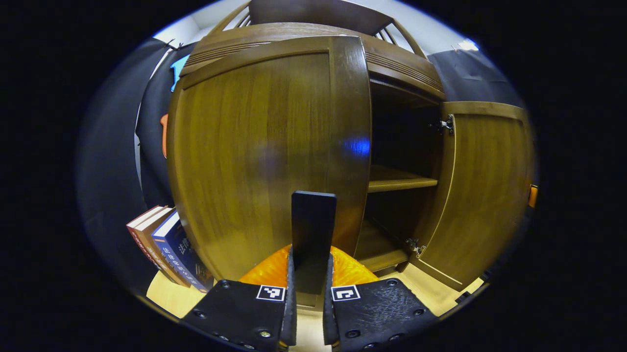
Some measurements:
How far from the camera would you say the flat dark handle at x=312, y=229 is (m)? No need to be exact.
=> From the viewpoint of this photo, the flat dark handle at x=312, y=229 is 0.11 metres away.
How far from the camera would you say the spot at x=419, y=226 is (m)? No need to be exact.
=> From the viewpoint of this photo, the spot at x=419, y=226 is 0.34 metres away.
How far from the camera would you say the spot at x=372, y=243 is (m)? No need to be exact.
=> From the viewpoint of this photo, the spot at x=372, y=243 is 0.45 metres away.
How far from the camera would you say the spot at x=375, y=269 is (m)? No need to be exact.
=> From the viewpoint of this photo, the spot at x=375, y=269 is 0.32 metres away.
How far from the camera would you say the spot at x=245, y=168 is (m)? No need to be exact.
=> From the viewpoint of this photo, the spot at x=245, y=168 is 0.18 metres away.
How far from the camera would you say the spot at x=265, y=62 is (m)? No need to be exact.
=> From the viewpoint of this photo, the spot at x=265, y=62 is 0.14 metres away.
